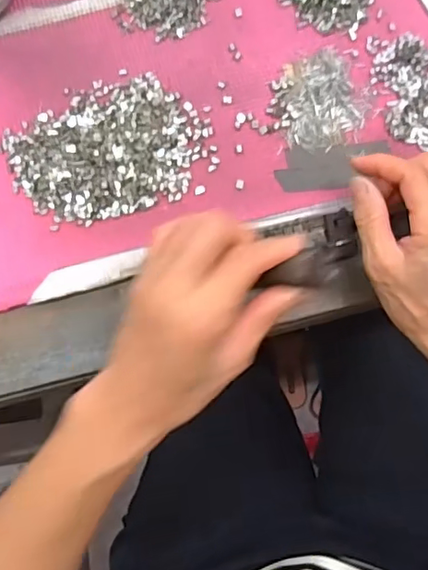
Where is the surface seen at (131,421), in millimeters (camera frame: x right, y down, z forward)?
(-44, 72, 301)

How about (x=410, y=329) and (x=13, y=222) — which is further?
(x=13, y=222)

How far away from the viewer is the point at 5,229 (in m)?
0.41

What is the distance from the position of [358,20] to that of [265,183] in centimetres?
15.7

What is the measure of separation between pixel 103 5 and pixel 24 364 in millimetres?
291

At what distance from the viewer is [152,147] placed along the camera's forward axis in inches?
16.20

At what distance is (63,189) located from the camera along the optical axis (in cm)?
40.9

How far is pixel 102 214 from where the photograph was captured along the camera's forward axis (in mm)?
410

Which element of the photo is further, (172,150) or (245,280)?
(172,150)

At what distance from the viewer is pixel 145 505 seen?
22.36 inches

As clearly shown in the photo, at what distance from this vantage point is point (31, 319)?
0.41m

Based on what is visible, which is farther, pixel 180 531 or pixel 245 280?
pixel 180 531

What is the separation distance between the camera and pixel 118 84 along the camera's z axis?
0.43 meters

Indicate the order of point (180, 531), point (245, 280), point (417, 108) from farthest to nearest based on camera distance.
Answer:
point (180, 531), point (417, 108), point (245, 280)

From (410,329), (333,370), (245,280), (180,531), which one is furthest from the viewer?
(333,370)

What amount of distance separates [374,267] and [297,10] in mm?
228

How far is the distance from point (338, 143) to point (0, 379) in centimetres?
30.4

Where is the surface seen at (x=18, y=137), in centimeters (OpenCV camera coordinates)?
(-14.8, -11.3, 42.3)

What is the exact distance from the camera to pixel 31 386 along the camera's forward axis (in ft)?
1.34

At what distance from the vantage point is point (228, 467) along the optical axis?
1.789 feet

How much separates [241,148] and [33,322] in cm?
20.1

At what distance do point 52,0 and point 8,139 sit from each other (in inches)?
5.05

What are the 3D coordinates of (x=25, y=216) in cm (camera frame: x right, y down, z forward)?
(-13.9, -5.1, 41.4)
